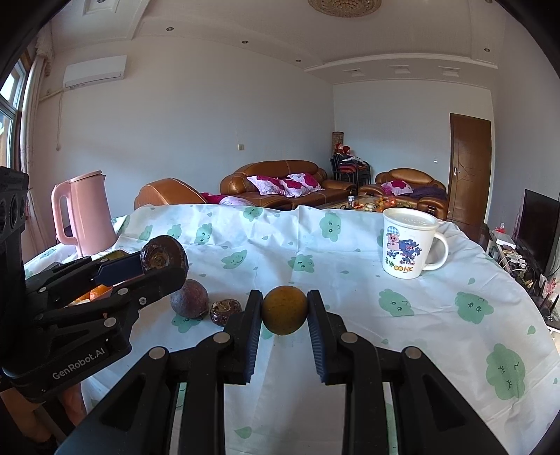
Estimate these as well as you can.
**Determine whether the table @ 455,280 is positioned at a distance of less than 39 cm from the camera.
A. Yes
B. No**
A

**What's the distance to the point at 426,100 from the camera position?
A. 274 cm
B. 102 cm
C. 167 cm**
A

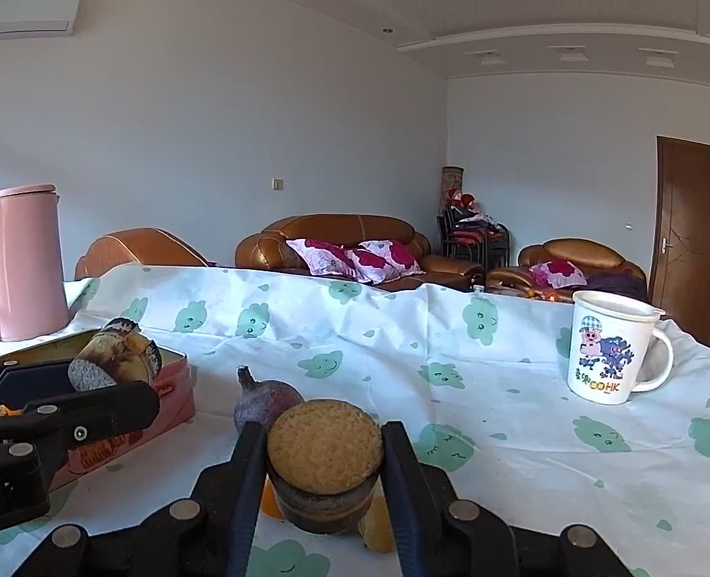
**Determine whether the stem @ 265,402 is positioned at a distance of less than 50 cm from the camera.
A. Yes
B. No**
A

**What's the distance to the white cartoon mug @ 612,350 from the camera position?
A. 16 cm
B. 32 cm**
B

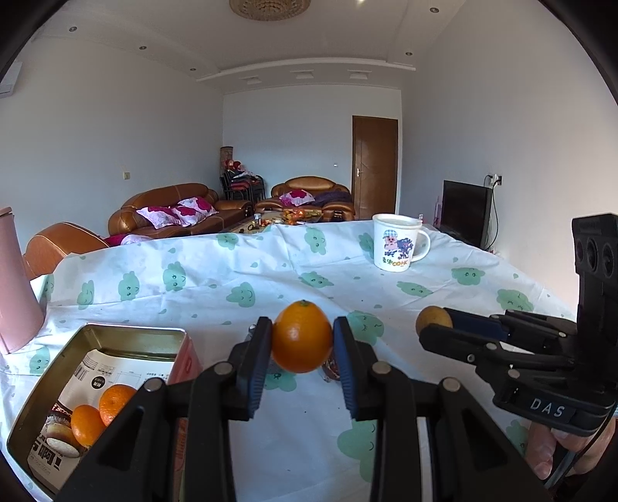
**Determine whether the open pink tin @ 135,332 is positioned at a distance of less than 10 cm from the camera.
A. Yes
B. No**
B

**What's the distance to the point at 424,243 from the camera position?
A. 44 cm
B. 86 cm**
A

